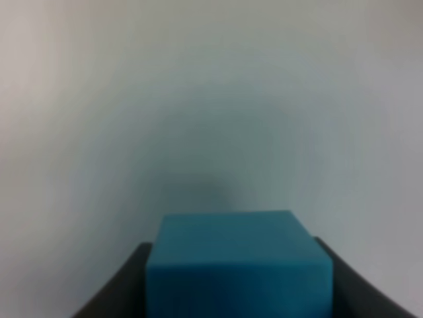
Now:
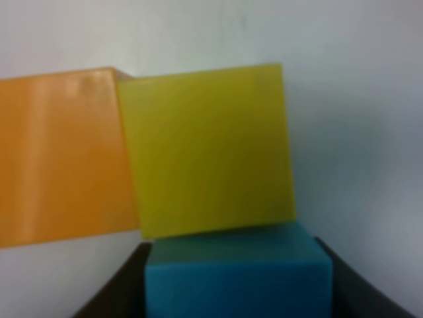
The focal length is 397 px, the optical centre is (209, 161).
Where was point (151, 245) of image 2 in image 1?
on the gripper
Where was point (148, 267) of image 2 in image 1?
on the gripper
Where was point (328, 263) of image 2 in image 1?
on the gripper
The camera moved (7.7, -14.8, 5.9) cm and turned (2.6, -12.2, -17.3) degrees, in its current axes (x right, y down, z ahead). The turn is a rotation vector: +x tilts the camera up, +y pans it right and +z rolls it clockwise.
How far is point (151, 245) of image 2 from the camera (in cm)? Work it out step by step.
Match in image 1: it moves with the camera, so can't triangulate
Depth by eye: about 11.4 cm
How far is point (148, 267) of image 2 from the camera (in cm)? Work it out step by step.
Match in image 1: it moves with the camera, so can't triangulate
Depth by eye: about 8.9 cm
